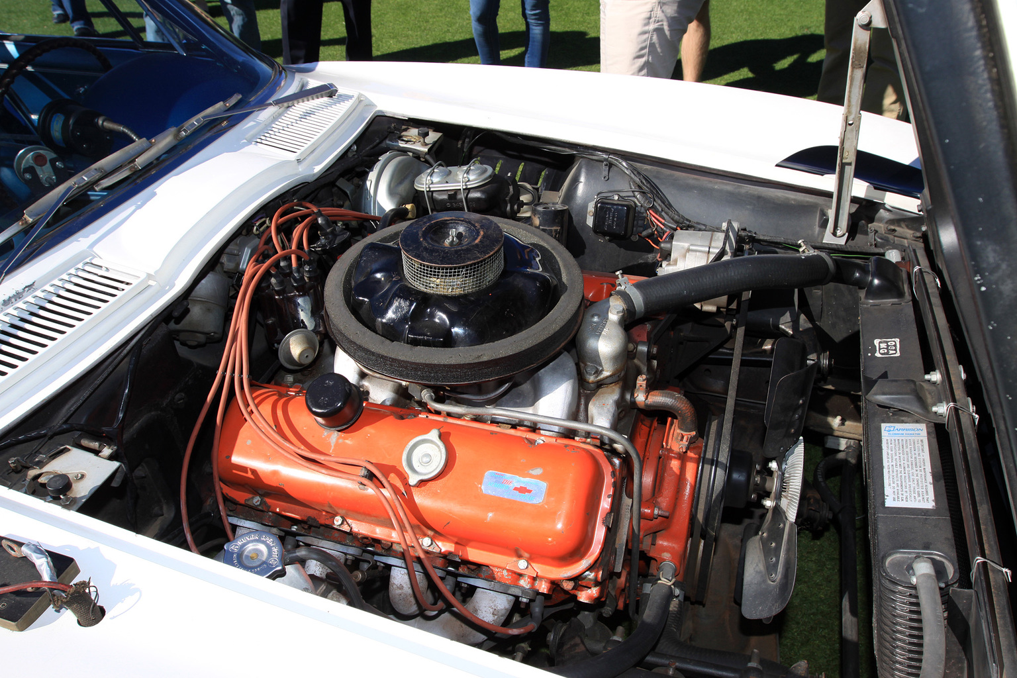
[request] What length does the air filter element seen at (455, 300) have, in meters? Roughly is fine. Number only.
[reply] 0.4
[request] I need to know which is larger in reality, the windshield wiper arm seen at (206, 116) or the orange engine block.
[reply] orange engine block
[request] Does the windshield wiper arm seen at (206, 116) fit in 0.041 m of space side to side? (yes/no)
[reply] Yes.
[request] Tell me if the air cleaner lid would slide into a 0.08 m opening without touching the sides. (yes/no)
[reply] No.
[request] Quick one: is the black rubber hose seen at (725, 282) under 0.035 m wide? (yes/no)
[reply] No.
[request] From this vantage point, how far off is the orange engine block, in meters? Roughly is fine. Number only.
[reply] 1.3
